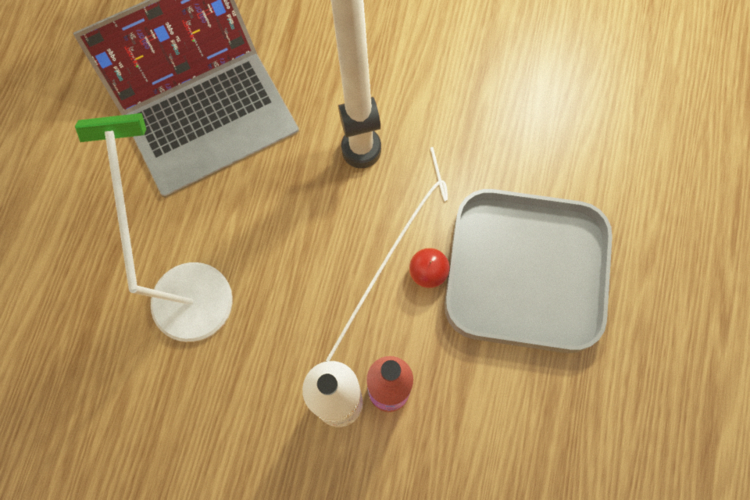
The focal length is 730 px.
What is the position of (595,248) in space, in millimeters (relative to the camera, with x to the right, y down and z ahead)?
(434, -4, 1427)

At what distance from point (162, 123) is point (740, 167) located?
3.890 ft

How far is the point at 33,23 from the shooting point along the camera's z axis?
1590 mm

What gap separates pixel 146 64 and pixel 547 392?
101.8 centimetres

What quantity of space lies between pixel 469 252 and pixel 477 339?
6.78 inches

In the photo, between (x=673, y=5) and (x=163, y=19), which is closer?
(x=163, y=19)

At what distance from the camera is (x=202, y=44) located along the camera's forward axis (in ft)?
4.90

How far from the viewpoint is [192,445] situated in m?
1.33

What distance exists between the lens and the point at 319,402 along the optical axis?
1.09 meters

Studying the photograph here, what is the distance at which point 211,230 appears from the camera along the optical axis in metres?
1.45

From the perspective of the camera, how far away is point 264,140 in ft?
4.89

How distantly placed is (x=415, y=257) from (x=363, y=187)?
20.0cm

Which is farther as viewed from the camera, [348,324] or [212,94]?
[212,94]

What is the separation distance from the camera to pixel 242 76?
1.53 m

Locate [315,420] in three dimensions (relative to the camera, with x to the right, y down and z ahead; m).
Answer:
(-0.110, 0.315, 1.339)

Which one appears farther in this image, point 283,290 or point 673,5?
point 673,5

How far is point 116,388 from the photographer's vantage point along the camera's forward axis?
135.9cm
